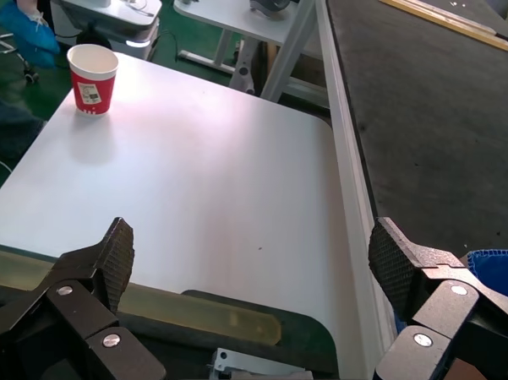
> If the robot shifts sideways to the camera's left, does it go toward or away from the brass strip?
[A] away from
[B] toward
[B]
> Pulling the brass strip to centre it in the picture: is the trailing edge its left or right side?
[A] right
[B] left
[B]
